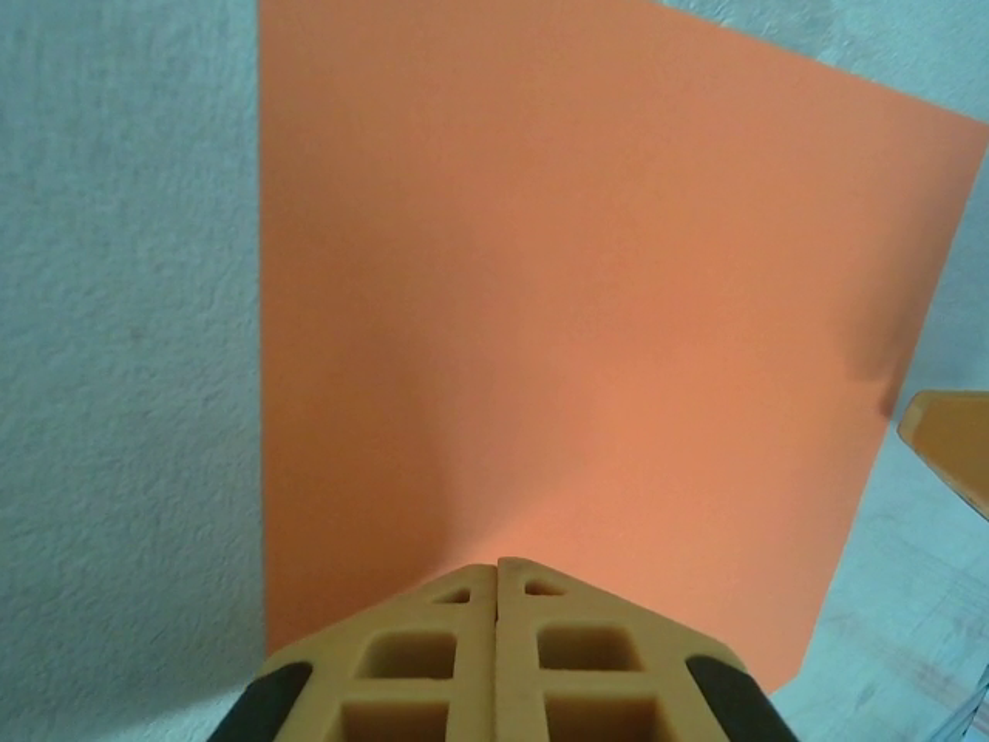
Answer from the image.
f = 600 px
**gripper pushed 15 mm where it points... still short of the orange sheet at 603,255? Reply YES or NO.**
YES

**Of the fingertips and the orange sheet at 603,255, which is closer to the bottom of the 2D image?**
the fingertips

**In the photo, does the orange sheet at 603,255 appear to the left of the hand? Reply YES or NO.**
NO

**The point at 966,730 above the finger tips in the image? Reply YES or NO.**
NO

